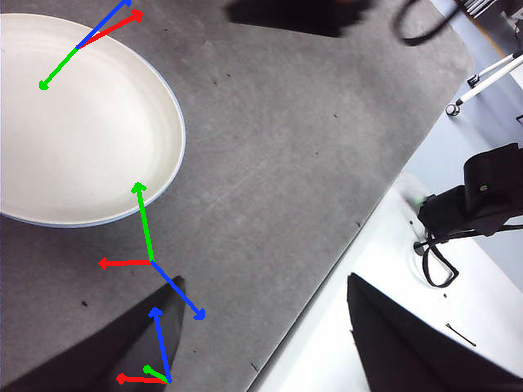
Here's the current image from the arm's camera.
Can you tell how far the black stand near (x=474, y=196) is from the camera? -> 44.3 cm.
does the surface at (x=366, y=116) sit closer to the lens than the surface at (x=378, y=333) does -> Nope.
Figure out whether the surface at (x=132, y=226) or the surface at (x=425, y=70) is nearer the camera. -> The surface at (x=132, y=226).
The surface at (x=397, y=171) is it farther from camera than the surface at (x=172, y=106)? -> Yep.
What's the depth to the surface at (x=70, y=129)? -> 32.4 cm.
